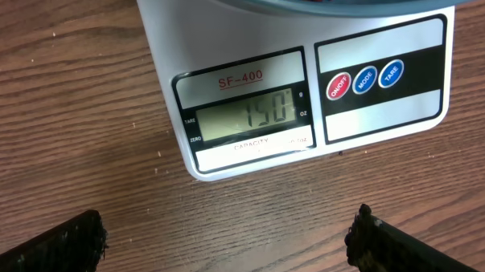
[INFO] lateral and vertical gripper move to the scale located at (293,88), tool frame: 3 centimetres right and 3 centimetres up
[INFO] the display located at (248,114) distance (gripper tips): 6 centimetres
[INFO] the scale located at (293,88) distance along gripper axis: 6 centimetres
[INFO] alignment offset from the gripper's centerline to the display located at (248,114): 1 centimetre right, 2 centimetres up
